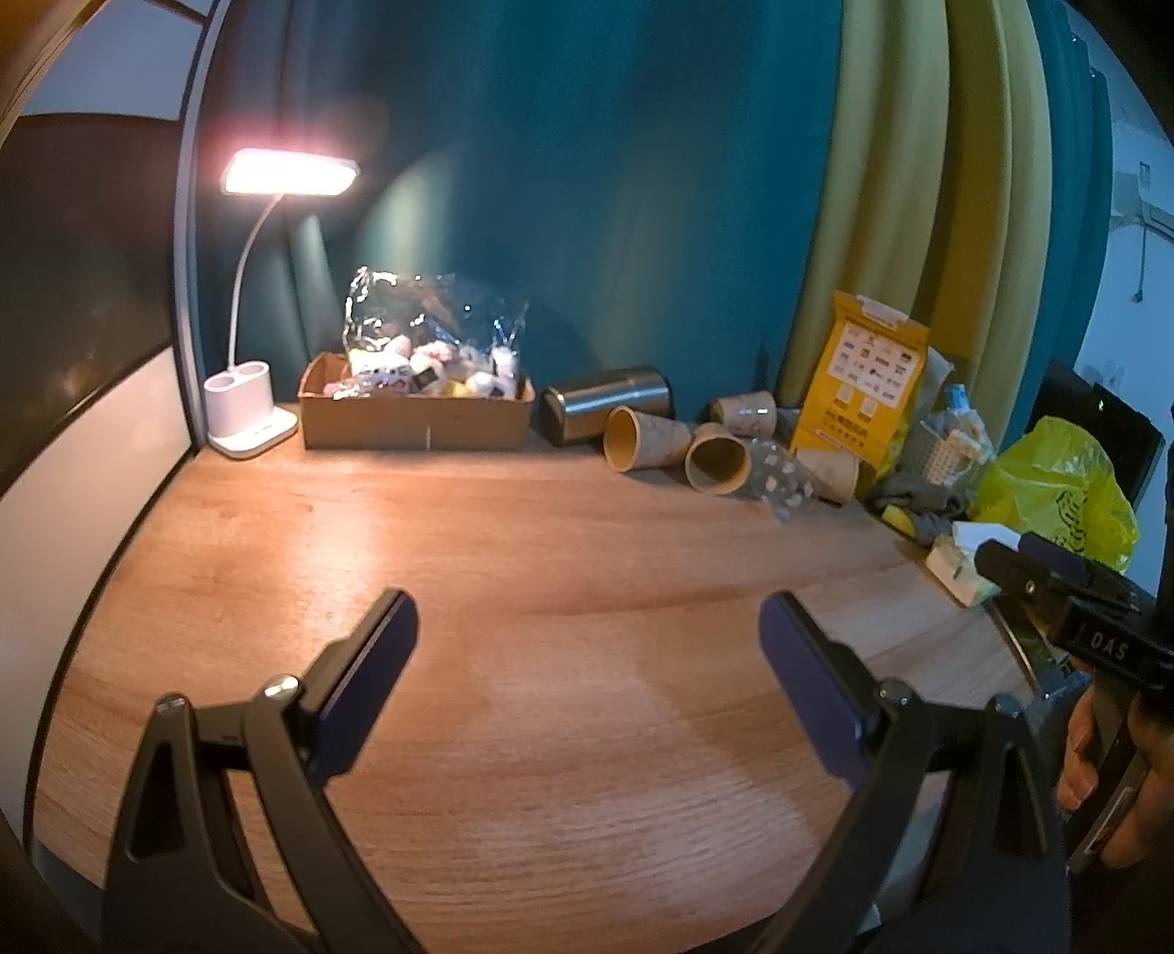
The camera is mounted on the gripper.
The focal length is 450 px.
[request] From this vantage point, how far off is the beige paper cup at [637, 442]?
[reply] Approximately 19.0 inches.
